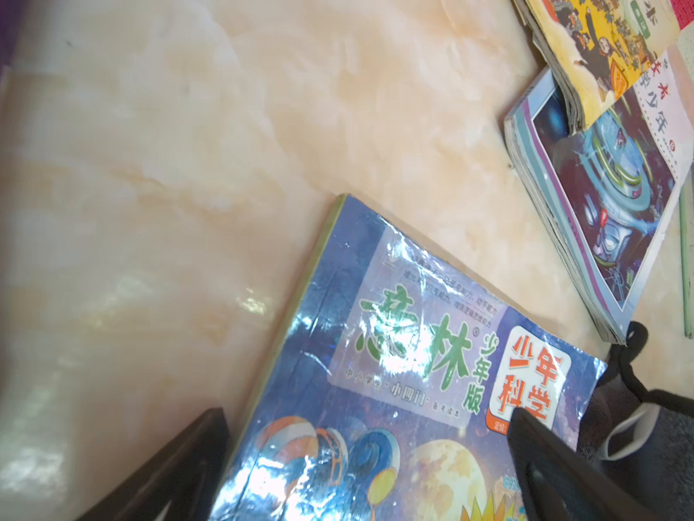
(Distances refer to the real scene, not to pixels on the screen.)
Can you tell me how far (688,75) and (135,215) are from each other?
552 millimetres

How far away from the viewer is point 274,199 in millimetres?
112

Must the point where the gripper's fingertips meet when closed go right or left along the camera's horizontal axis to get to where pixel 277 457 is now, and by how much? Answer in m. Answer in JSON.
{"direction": "left", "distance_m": 0.031}

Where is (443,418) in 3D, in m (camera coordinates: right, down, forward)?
(0.046, 0.069, 0.134)

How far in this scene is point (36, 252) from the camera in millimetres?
86

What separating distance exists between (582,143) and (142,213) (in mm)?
261

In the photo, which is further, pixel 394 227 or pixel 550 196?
pixel 550 196

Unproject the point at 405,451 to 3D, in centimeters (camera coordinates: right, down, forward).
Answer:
(2.6, 7.7, 12.6)

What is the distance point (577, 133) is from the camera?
19.2 centimetres

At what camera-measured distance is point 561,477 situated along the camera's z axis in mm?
68

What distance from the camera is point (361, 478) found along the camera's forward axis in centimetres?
11.7

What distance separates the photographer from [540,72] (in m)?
0.17

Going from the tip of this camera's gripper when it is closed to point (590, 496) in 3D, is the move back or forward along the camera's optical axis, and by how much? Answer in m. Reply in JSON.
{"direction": "back", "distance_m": 0.037}

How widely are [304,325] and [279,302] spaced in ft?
0.04

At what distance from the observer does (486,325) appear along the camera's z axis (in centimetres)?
14.3

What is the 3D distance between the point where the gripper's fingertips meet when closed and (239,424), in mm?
45

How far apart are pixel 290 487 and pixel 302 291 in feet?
0.21

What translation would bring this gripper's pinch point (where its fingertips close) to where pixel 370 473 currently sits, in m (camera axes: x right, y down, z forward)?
(0.003, 0.032, 0.023)

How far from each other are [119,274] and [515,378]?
178 millimetres

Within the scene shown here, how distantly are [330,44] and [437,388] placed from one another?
149 millimetres

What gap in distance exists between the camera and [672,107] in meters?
0.26

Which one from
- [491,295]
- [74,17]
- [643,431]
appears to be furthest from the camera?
[643,431]

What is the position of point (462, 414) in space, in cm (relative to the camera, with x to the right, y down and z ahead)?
(5.6, 7.0, 13.8)

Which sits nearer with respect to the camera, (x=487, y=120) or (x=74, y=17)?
(x=74, y=17)

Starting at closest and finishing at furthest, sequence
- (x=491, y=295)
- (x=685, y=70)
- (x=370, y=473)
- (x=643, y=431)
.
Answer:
(x=370, y=473) → (x=491, y=295) → (x=643, y=431) → (x=685, y=70)

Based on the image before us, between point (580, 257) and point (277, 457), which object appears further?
point (580, 257)

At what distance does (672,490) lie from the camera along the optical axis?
156 mm
